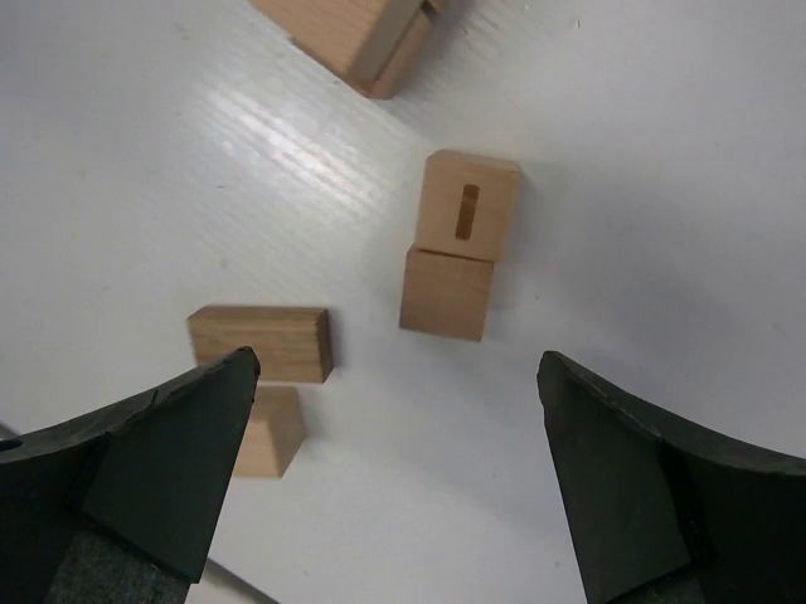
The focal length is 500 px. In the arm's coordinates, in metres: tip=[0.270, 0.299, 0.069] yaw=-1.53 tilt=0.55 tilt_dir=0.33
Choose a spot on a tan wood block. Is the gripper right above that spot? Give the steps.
Tan wood block: at (446, 288)
Where the gripper would land: (414, 322)
Error right in the image ≈ 0.011 m
Error up in the image ≈ 0.014 m
Image right, in the arm's axes = (cos(yaw), sin(yaw)) = (cos(-1.53), sin(-1.53)) = (0.041, -0.999)
Image up, in the arm's axes = (-sin(yaw), cos(yaw)) = (0.999, 0.041)
Move = error right * image right + error up * image up = 0.011 * (0.041, -0.999) + 0.014 * (0.999, 0.041) = (0.014, -0.010) m
Goal = tip + move = (0.270, 0.299) + (0.014, -0.010) = (0.284, 0.289) m
Distance to move = sqrt(0.014^2 + (-0.010)^2) = 0.017 m
Lined up (within 0.02 m)? 0.017 < 0.02, so yes
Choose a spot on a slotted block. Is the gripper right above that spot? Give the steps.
Slotted block: at (368, 40)
Where the gripper would land: (414, 322)
Error right in the image ≈ -0.006 m
Error up in the image ≈ 0.086 m
Image right, in the arm's axes = (cos(yaw), sin(yaw)) = (cos(-1.53), sin(-1.53)) = (0.041, -0.999)
Image up, in the arm's axes = (-sin(yaw), cos(yaw)) = (0.999, 0.041)
Move = error right * image right + error up * image up = -0.006 * (0.041, -0.999) + 0.086 * (0.999, 0.041) = (0.086, 0.010) m
Goal = tip + move = (0.270, 0.299) + (0.086, 0.010) = (0.356, 0.309) m
Distance to move = sqrt(0.086^2 + 0.010^2) = 0.087 m
Lined up (within 0.02 m)? 0.087 >= 0.02, so no
